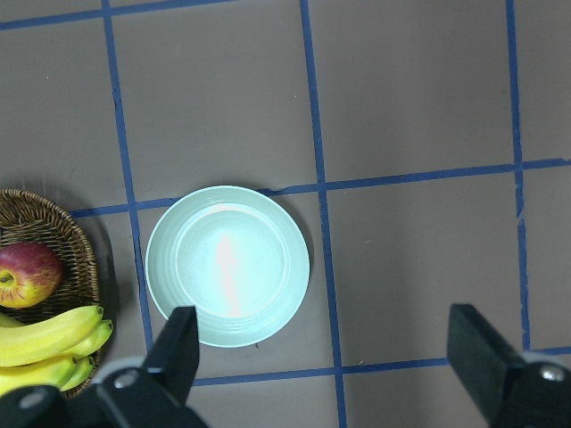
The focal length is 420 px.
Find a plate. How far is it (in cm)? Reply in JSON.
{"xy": [227, 250], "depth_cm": 51.7}
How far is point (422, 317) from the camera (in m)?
0.525
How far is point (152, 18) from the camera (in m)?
0.499
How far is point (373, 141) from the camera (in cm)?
50.6
